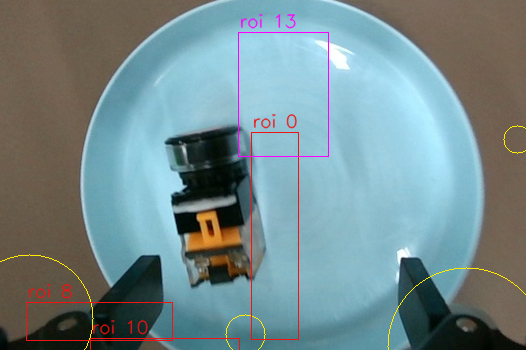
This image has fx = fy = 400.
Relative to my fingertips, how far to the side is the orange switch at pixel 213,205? Left 29 millimeters
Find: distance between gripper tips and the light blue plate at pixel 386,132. 83 millimeters
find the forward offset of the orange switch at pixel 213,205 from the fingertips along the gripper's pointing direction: 8 millimeters
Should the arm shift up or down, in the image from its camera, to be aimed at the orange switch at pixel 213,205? Up
